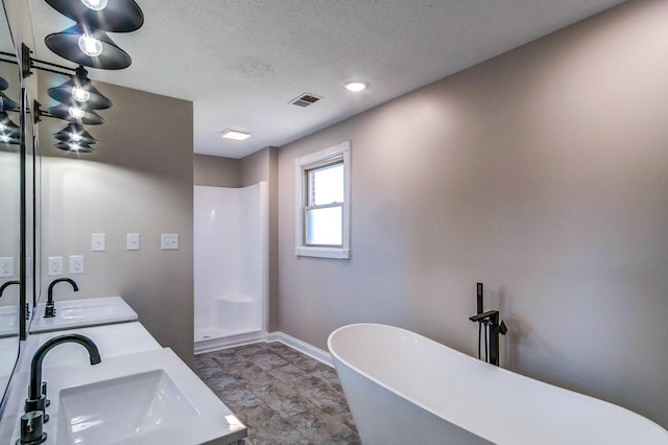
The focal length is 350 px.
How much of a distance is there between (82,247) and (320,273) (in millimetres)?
2105

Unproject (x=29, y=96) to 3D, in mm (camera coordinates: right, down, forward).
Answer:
(-1398, -578, 1629)

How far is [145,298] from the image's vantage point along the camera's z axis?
2.75 meters

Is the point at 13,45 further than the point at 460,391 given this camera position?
No

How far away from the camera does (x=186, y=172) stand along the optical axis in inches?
117

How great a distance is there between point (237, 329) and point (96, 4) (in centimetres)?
413

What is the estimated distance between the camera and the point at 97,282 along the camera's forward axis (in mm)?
2553

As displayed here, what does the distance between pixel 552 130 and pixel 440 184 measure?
79cm

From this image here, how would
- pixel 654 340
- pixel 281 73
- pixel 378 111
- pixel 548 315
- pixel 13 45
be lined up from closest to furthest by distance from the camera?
pixel 13 45 → pixel 654 340 → pixel 548 315 → pixel 281 73 → pixel 378 111

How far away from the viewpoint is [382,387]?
171 centimetres

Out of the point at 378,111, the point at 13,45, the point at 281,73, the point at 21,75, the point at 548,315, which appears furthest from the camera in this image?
the point at 378,111

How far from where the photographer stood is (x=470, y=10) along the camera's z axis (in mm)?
1802

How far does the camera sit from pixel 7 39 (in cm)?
98

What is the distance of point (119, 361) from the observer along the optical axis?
1345mm

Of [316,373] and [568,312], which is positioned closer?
[568,312]

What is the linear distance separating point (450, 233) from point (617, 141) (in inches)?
42.1

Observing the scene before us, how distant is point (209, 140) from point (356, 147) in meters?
1.91

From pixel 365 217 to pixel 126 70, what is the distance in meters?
2.13

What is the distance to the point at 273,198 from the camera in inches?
175

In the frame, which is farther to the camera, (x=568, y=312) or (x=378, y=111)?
(x=378, y=111)

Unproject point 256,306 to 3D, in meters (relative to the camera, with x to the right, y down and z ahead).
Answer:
(-1.00, 1.08, 4.56)

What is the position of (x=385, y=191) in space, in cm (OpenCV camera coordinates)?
(44, -26, 303)

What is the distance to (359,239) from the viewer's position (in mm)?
3303
